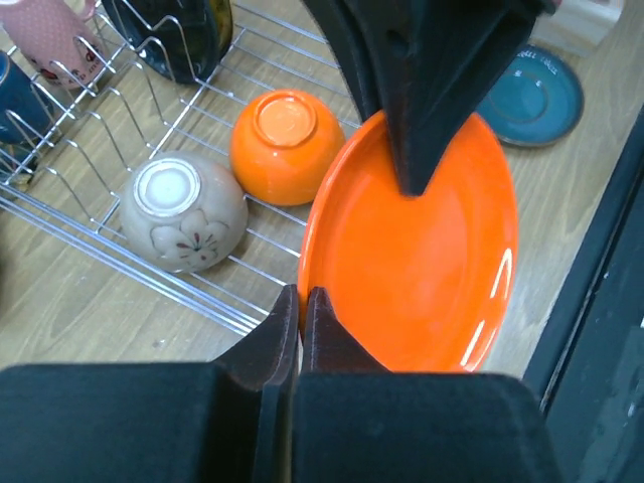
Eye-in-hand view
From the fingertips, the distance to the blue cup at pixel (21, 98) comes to 38.0cm.
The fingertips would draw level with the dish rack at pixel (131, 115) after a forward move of 28.2cm.
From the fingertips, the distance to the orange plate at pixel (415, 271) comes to 6.7cm.
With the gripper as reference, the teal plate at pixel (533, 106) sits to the right.
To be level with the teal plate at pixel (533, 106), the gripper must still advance 32.5cm.
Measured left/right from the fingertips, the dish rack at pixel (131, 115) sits 19.3cm left.
